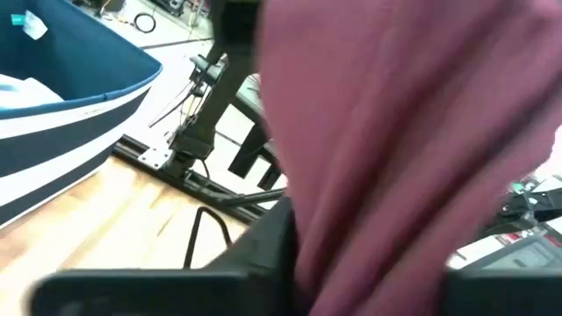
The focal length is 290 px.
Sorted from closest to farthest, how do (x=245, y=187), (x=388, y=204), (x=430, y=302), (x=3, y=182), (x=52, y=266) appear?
(x=430, y=302) < (x=388, y=204) < (x=3, y=182) < (x=52, y=266) < (x=245, y=187)

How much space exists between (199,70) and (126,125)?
649 millimetres

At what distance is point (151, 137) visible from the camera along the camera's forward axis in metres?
0.751

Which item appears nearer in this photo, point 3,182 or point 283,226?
point 283,226

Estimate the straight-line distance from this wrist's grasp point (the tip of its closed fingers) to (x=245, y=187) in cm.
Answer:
71.7

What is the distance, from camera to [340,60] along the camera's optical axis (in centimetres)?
7.5

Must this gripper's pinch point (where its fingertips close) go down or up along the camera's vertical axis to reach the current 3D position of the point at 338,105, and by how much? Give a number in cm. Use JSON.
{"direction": "up", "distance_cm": 3.4}

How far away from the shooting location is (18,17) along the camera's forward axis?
485mm

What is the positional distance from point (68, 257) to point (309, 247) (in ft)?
1.592

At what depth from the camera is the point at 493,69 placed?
60mm

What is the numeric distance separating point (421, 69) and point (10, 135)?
349 millimetres

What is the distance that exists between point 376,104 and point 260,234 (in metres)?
0.044

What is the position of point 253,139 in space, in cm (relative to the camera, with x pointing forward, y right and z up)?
(103.3, -10.9, 7.8)

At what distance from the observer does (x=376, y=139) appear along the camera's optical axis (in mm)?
68

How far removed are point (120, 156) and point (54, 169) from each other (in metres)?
0.264

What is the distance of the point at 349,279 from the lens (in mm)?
72

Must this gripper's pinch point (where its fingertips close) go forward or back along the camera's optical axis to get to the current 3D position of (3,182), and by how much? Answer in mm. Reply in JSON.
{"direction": "forward", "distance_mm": 201}

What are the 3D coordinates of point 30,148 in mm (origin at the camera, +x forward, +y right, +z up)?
(303, -273, 13)

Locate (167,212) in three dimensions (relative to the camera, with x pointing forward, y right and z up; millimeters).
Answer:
(588, -241, -108)

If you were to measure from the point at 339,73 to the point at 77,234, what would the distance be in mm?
528

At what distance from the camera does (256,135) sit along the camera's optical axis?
1028 millimetres

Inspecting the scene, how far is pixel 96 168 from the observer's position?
54.2cm

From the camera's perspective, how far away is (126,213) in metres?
0.531

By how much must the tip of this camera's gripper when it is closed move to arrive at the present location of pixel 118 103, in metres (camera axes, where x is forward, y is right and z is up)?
(0.277, -0.236, 0.098)

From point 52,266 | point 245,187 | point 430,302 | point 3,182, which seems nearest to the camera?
point 430,302

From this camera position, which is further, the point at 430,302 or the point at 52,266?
the point at 52,266

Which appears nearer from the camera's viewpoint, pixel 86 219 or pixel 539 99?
pixel 539 99
